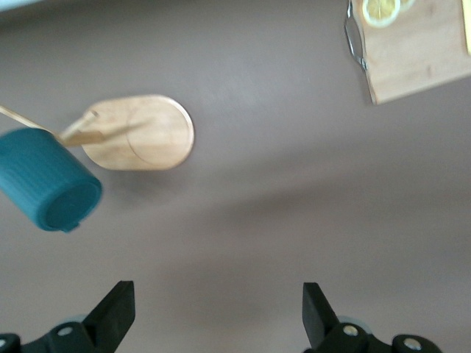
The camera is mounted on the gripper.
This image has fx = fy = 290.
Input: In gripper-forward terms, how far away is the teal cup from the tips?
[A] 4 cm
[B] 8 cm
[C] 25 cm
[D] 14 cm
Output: D
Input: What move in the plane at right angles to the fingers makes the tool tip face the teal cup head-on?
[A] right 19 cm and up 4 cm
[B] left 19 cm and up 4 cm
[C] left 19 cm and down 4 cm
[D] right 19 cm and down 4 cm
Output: B
